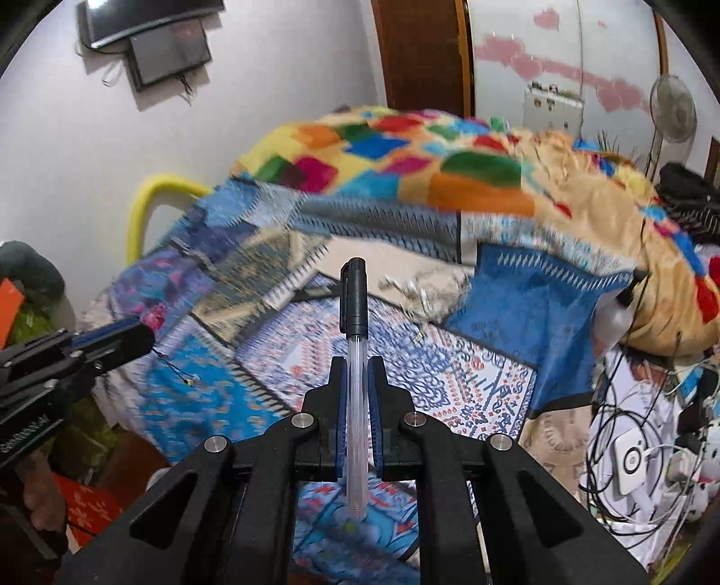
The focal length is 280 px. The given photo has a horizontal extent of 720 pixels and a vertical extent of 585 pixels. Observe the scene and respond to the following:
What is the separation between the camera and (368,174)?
557 mm

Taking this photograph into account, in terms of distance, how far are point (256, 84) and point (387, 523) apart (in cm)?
183.3

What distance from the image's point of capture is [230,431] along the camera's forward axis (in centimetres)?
25.9

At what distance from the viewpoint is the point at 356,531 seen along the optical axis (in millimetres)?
180

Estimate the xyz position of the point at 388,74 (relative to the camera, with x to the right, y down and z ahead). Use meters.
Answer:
(0.364, -2.168, 2.042)

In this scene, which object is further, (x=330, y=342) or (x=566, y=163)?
(x=566, y=163)

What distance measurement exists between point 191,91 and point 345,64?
1448 millimetres

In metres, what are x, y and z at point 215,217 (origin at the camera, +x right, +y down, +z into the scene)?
(-0.357, -0.213, 0.651)

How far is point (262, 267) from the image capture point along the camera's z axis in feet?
1.448

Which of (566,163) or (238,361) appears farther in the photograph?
(566,163)

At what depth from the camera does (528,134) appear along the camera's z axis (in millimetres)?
766

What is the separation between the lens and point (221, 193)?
700mm

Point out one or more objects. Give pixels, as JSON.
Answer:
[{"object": "clear pen", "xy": [355, 391]}]

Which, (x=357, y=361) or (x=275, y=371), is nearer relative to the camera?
(x=357, y=361)

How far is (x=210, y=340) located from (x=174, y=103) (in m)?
1.246

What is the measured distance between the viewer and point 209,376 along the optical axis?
31.0 centimetres

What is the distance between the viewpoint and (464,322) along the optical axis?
302 mm

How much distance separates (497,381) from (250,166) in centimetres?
78.7
